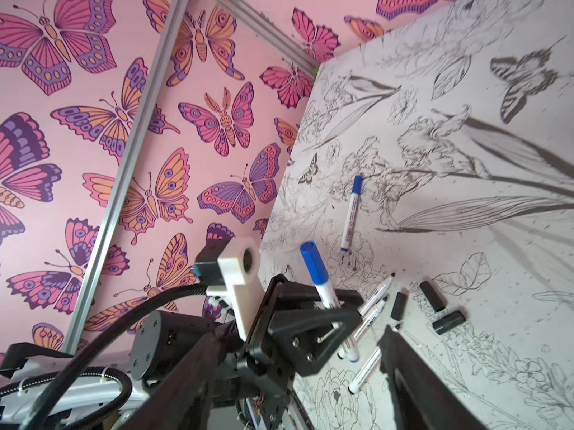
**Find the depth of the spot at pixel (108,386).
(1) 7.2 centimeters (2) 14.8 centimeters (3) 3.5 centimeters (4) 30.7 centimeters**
4

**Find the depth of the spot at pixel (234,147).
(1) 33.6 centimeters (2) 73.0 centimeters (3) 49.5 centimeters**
2

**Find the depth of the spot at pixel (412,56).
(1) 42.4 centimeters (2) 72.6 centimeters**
1

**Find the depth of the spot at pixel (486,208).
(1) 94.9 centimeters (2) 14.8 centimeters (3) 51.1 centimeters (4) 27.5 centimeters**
4

